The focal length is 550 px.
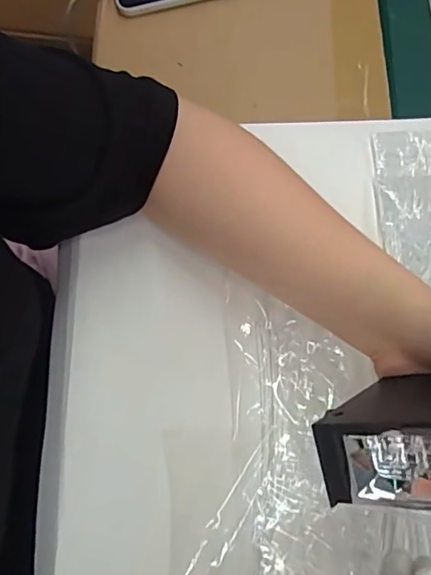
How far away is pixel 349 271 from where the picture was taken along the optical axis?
0.322 meters

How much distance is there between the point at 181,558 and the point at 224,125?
0.926ft

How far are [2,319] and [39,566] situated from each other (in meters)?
0.168

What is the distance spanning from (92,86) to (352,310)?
0.218m

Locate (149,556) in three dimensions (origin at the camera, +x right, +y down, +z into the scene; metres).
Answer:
(-0.041, 0.168, 0.368)

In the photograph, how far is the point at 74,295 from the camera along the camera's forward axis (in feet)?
1.379

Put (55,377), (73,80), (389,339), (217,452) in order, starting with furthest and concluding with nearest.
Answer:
(55,377), (217,452), (73,80), (389,339)

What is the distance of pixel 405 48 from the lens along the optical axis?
621 millimetres

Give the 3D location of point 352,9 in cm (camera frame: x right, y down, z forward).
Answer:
(12.7, -25.8, 49.0)

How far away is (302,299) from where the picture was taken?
349 millimetres

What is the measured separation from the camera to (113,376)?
404mm

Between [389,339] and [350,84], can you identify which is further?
[350,84]

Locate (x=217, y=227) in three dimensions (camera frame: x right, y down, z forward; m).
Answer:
(0.002, -0.040, 0.367)

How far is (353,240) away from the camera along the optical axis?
0.333 meters

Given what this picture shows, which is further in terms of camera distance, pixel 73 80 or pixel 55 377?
pixel 55 377

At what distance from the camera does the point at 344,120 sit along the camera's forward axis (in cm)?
45.1

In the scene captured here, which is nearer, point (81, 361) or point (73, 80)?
point (73, 80)

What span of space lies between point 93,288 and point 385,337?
0.217m

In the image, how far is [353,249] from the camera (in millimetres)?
329

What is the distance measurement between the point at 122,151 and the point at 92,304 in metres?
0.117

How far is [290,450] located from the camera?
379 mm

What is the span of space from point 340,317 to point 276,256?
54mm

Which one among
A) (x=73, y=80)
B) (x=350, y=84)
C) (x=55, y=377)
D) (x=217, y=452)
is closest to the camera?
(x=73, y=80)
